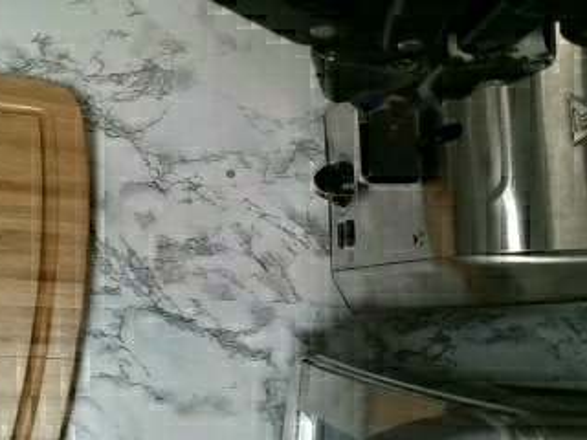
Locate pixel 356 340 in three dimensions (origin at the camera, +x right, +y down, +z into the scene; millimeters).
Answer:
(44, 84, 396)

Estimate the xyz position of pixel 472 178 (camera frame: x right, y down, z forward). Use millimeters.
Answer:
(75, -17, 238)

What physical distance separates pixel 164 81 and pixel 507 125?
23.9 centimetres

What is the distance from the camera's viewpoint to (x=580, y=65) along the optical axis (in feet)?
0.773

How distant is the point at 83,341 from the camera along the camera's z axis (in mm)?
352

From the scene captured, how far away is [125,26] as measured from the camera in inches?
15.06

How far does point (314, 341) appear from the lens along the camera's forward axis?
0.389m

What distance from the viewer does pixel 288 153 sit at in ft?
1.310

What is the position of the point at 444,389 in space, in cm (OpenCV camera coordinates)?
(6.5, 7.3, 24.5)

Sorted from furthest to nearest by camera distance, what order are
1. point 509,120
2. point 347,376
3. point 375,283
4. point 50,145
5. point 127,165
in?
1. point 127,165
2. point 50,145
3. point 375,283
4. point 347,376
5. point 509,120

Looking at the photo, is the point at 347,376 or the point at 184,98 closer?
the point at 347,376

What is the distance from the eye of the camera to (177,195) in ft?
1.239

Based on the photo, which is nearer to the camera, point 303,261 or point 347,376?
point 347,376

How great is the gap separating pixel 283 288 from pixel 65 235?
0.474 feet

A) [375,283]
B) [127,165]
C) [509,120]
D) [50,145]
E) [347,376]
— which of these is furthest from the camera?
[127,165]

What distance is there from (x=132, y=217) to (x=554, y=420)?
0.268 meters

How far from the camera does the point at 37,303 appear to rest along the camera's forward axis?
13.11 inches

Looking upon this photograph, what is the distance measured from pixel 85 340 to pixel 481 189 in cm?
25.4

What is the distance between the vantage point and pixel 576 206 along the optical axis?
233 millimetres

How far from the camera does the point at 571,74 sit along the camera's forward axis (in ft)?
0.769

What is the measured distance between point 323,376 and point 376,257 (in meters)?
0.069

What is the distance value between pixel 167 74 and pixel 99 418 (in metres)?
0.228
